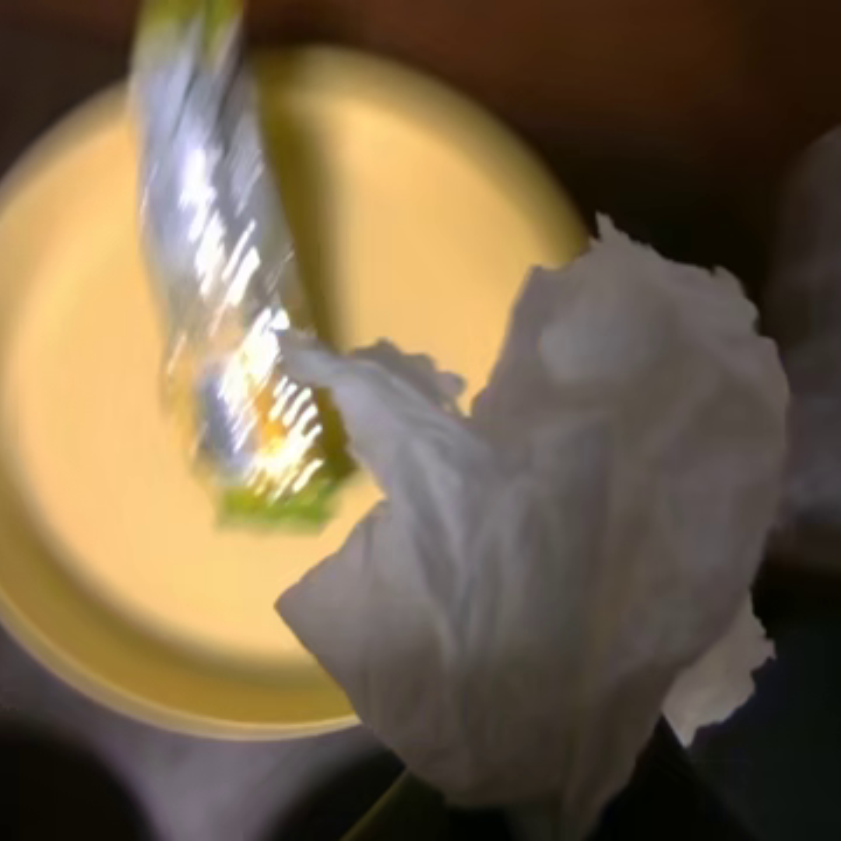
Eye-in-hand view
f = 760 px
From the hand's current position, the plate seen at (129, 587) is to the left.
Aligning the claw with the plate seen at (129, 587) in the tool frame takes 5 in to the left and 3 in down.
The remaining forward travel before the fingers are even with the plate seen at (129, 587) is 4 in.
